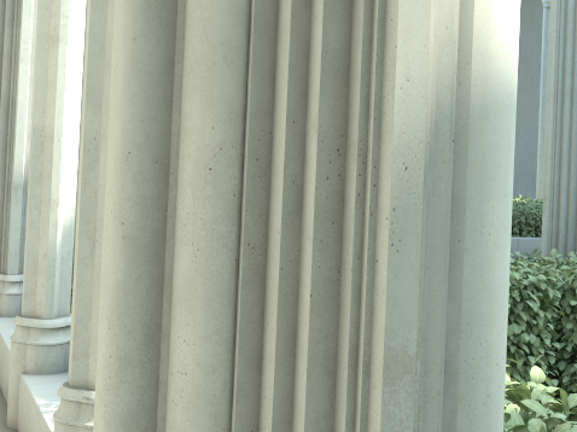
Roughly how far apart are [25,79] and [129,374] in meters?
4.38

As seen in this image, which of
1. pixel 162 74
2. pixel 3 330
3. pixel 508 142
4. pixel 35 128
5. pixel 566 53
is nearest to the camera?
pixel 162 74

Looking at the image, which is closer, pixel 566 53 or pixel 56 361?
pixel 56 361

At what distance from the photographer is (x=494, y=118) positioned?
166 cm

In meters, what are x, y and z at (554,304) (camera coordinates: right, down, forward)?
(1.50, 0.50, 6.02)

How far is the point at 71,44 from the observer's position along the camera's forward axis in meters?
4.41

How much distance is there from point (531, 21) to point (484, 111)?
2632 centimetres

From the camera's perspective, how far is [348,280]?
1427 mm

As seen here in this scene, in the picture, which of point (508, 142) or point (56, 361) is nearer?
point (508, 142)

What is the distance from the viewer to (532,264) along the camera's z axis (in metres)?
6.13

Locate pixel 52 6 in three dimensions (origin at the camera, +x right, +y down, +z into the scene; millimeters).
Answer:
(-966, -858, 4372)

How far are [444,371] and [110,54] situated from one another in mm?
1847

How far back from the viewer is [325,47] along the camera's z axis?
4.65 ft

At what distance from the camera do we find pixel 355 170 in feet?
4.63

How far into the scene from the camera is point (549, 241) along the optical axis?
285 inches

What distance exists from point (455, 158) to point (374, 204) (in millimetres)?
286

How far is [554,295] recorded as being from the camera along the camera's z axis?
622cm

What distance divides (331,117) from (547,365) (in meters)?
5.42

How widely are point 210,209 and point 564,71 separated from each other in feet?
19.9

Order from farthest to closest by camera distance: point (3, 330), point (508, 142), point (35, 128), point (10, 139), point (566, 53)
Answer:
point (566, 53) → point (10, 139) → point (3, 330) → point (35, 128) → point (508, 142)

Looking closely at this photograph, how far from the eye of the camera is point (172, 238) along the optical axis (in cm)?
158

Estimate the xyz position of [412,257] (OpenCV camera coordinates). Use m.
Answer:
(0.16, 0.05, 1.40)

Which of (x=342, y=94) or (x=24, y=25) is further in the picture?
(x=24, y=25)
